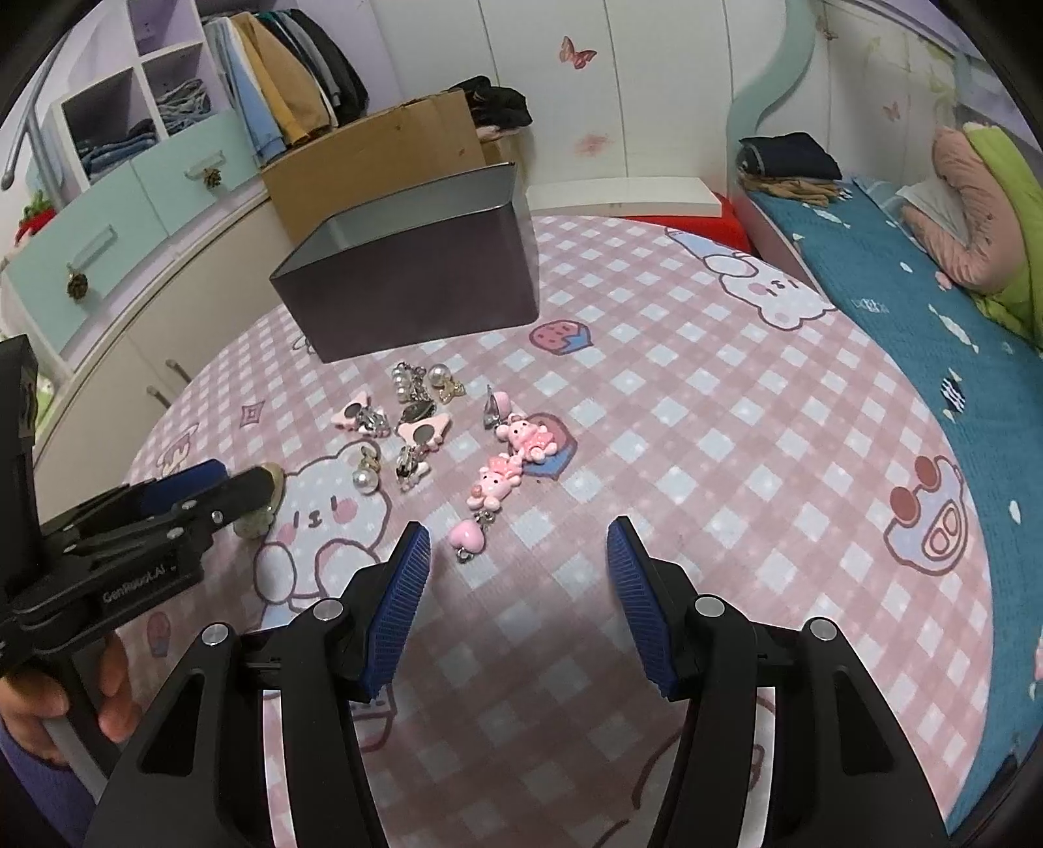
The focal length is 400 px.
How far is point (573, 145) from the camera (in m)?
1.165
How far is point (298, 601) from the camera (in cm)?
13.8
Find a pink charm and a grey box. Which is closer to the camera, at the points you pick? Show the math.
Pink charm: at (501, 475), depth ≈ 15.2 cm
Grey box: at (440, 257), depth ≈ 18.1 cm
Comparison: 15.2 < 18.1
Closer to the camera: pink charm
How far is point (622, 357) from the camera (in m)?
0.182
